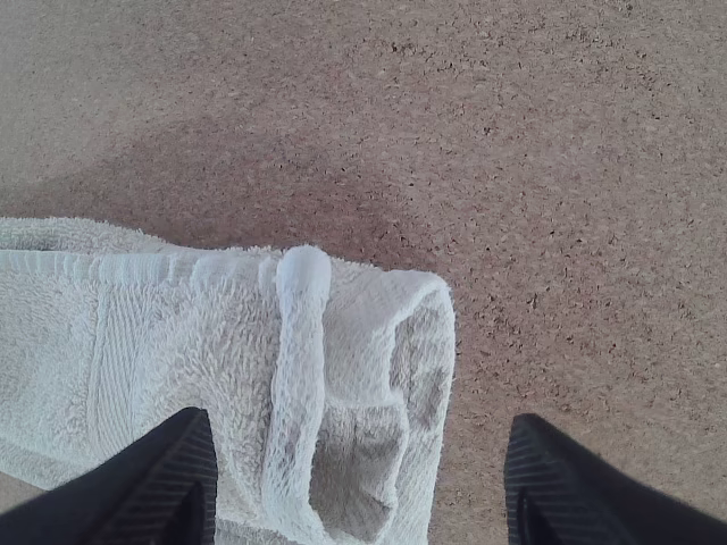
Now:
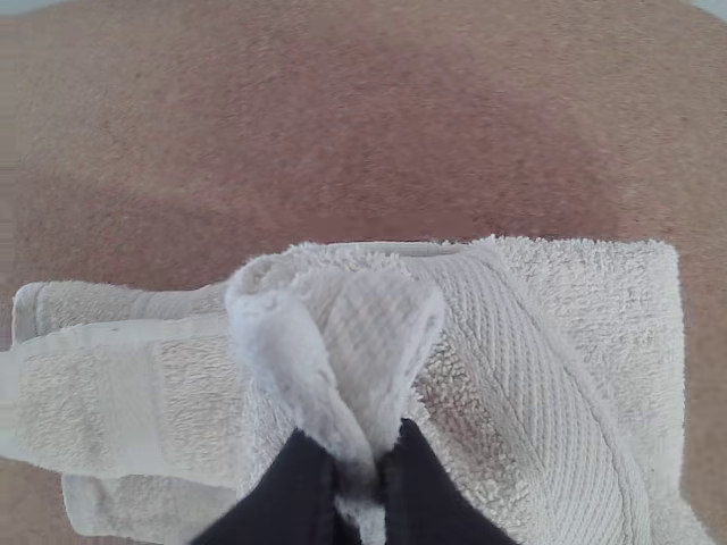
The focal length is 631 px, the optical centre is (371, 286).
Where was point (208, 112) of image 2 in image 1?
out of view
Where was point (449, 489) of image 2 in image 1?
on the gripper
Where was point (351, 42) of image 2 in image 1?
out of view
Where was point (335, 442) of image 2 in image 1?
moved
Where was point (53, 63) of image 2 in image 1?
out of view
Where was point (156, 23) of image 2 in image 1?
out of view
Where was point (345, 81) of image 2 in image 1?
out of view
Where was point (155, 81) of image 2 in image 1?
out of view
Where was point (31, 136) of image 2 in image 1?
out of view
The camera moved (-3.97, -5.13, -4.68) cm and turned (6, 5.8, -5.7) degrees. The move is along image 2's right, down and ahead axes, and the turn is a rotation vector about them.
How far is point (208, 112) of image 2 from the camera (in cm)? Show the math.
In image 1: out of view, so can't triangulate
Depth ≈ 24.6 cm
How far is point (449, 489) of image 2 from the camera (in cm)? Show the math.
In image 1: it moves with the camera, so can't triangulate
Depth ≈ 6.5 cm
